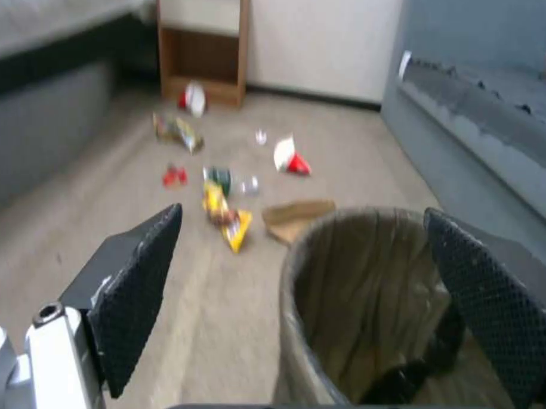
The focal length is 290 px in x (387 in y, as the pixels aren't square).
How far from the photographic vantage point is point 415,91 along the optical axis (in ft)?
3.912

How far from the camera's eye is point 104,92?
115.1 centimetres

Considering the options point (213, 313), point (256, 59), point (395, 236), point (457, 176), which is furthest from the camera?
point (256, 59)

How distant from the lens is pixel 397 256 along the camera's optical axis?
0.341 metres

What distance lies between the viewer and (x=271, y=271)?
2.104 feet

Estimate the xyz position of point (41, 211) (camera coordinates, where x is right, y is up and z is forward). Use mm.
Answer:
(-553, -13, 682)

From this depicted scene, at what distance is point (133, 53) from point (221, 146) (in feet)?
2.621

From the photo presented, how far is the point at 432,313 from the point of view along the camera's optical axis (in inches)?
13.29

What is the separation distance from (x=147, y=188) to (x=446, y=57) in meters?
1.436

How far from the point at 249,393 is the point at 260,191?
1.689 ft

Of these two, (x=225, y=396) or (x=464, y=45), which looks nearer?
(x=225, y=396)

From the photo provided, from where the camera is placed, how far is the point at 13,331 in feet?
1.496

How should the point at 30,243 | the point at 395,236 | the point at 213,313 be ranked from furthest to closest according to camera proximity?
the point at 30,243 → the point at 213,313 → the point at 395,236

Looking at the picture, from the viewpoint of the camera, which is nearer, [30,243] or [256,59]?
[30,243]

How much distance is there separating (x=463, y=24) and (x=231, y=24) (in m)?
1.082

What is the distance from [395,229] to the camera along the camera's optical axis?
0.333 metres

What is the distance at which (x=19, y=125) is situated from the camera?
0.693m

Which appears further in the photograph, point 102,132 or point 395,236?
point 102,132

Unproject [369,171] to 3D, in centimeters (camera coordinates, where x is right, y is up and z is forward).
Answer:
(36.0, 9.3, 110.6)

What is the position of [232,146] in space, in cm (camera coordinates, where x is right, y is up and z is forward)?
(-15.3, 16.4, 110.5)

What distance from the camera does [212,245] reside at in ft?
2.211

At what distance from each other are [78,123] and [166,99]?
1.715 ft

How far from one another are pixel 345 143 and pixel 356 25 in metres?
0.570
